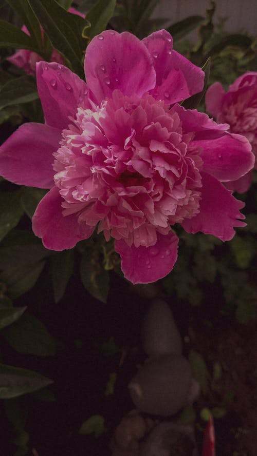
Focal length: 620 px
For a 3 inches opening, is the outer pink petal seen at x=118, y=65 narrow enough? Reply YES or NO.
YES.

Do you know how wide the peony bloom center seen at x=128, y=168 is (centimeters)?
8.5

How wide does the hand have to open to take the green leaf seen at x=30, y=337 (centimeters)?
3.5

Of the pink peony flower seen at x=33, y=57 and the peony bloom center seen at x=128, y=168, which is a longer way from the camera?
pink peony flower

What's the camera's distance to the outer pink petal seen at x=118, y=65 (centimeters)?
36.2

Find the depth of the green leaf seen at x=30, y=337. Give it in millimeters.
584

